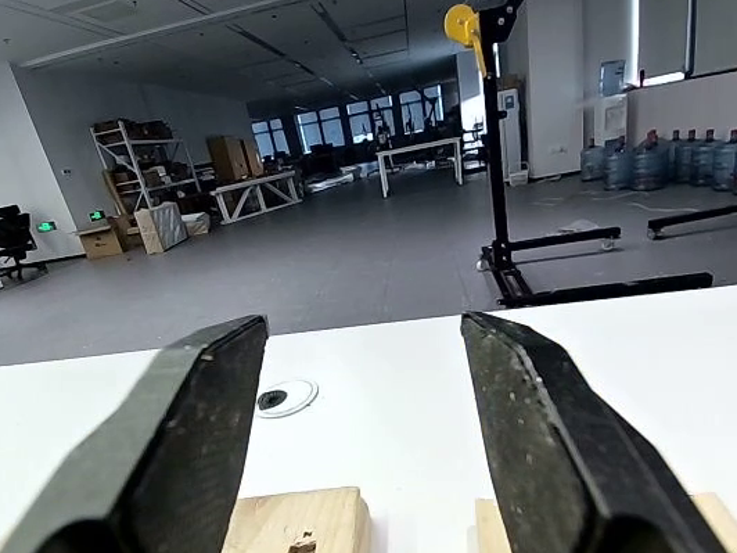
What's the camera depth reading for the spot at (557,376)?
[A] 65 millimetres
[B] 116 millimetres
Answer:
A
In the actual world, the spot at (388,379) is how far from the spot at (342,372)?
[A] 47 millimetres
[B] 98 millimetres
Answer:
A
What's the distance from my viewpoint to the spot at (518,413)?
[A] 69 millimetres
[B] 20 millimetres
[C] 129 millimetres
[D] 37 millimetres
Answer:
A
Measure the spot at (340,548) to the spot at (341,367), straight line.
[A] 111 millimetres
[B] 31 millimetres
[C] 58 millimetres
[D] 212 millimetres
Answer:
D
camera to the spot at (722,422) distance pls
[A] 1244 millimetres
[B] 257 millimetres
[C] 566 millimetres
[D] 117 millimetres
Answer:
B
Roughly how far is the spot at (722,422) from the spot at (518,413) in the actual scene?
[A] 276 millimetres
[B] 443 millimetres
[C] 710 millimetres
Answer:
A
